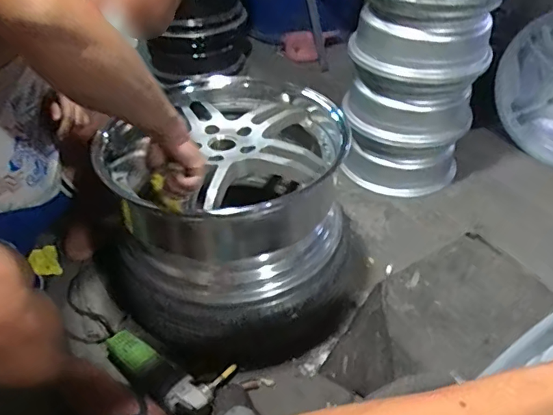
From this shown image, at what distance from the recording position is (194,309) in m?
0.912

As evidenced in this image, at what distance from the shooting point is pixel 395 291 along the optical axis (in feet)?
3.589

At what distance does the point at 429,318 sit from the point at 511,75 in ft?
2.900

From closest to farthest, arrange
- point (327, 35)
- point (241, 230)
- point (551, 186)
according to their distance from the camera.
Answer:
point (241, 230) → point (551, 186) → point (327, 35)

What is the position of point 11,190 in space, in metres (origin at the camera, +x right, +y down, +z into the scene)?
(-0.418, -0.026, 0.745)

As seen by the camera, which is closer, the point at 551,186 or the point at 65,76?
the point at 65,76

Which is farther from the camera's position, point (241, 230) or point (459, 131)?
point (459, 131)

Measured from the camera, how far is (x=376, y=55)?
120.3 cm

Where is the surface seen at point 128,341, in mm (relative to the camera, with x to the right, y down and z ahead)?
(-293, 264, 935)

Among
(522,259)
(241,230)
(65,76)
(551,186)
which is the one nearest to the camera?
(65,76)

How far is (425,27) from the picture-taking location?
3.709 feet

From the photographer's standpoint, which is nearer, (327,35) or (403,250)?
(403,250)

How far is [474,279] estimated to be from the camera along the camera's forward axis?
3.678 ft

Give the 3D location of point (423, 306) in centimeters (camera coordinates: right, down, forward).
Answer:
(32.5, 21.8, 106.7)

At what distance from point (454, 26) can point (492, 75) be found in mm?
478

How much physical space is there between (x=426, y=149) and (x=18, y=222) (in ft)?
3.360

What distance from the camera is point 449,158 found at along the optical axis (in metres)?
1.377

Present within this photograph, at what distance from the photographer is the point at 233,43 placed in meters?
1.988

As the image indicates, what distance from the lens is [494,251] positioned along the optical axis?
1.178 meters

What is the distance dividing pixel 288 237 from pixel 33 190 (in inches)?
17.18

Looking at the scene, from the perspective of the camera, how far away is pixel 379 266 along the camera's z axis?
1.151m

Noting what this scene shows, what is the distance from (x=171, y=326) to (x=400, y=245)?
23.73 inches

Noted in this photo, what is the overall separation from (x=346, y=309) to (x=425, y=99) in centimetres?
59.3
